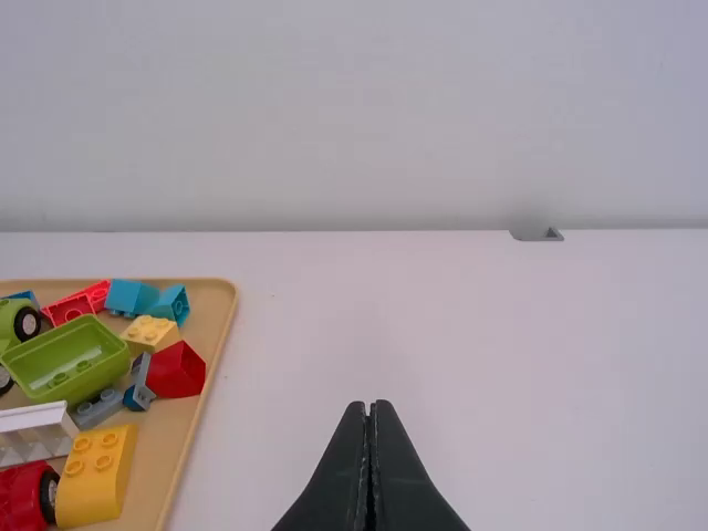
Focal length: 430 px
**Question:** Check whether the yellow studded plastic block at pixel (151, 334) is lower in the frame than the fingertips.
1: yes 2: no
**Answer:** 2: no

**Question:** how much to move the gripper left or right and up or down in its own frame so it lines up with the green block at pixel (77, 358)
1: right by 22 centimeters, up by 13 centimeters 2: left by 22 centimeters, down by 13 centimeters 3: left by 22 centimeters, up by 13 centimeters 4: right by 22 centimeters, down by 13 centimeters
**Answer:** 2: left by 22 centimeters, down by 13 centimeters

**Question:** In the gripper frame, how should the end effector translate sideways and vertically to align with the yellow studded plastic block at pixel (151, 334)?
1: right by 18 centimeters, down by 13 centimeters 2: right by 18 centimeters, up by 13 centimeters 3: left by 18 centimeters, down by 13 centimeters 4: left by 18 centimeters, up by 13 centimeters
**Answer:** 3: left by 18 centimeters, down by 13 centimeters

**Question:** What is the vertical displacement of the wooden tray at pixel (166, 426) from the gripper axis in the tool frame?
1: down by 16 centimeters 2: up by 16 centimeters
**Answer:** 1: down by 16 centimeters

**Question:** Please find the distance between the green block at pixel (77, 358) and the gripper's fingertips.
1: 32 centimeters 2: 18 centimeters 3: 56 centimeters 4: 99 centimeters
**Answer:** 1: 32 centimeters

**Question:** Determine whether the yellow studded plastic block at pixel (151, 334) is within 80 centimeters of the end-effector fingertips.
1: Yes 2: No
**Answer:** 1: Yes

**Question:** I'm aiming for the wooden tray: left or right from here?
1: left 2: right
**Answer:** 1: left

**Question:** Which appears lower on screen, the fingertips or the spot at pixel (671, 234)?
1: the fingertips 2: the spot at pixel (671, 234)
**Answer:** 1: the fingertips

